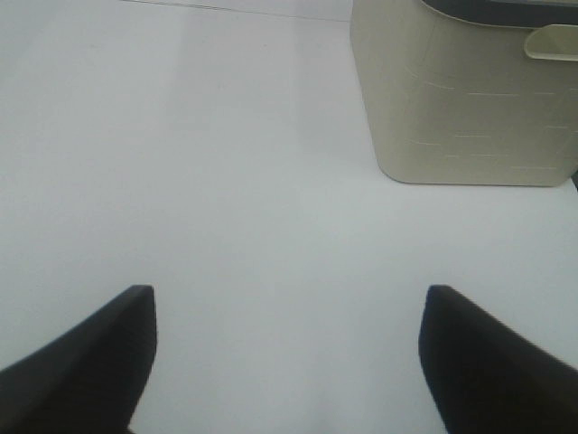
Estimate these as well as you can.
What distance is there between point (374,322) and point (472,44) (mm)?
222 mm
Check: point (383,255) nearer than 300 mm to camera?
No
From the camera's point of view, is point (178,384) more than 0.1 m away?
Yes
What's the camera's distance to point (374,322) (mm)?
358 mm
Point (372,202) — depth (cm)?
44.3 cm
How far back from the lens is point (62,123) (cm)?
49.4 cm
